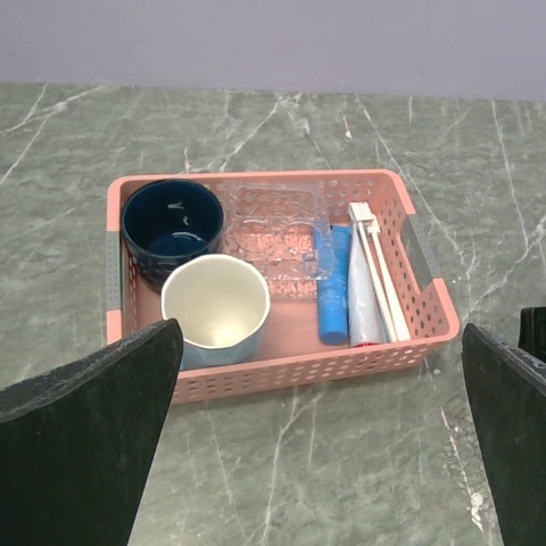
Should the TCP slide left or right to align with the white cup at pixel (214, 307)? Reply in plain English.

Aligning the TCP with the white cup at pixel (214, 307) requires a shift to the left.

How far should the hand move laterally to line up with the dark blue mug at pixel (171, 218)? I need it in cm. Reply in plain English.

Taken left-right from the claw, the dark blue mug at pixel (171, 218) is located 16.2 cm left.

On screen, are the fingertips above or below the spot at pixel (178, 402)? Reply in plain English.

The fingertips appear above the spot at pixel (178, 402) in the frame.

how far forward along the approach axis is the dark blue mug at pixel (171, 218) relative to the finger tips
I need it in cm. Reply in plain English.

Depth-wise, along the approach, the dark blue mug at pixel (171, 218) lies in front of the fingers by 26.5 cm.

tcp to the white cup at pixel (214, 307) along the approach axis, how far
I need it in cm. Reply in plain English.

Projected onto the approach axis, the distance from the fingertips to the white cup at pixel (214, 307) comes to 15.2 cm.

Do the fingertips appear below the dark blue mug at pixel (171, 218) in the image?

Yes.

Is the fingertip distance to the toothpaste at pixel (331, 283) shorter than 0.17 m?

no

